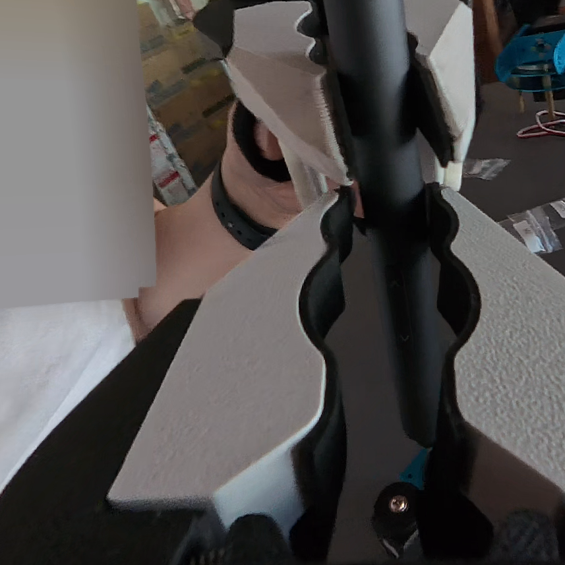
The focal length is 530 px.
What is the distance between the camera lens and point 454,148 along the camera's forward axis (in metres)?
0.10

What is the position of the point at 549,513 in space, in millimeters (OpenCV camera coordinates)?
(32, 27, 61)

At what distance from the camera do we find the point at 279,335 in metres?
0.09

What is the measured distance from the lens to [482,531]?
0.685ft

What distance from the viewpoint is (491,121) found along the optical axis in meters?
0.59

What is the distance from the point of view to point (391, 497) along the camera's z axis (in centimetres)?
20.7

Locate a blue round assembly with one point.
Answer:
(554,59)

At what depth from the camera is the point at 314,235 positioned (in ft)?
0.37

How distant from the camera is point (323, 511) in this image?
0.27m

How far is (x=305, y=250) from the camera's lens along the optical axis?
108 mm
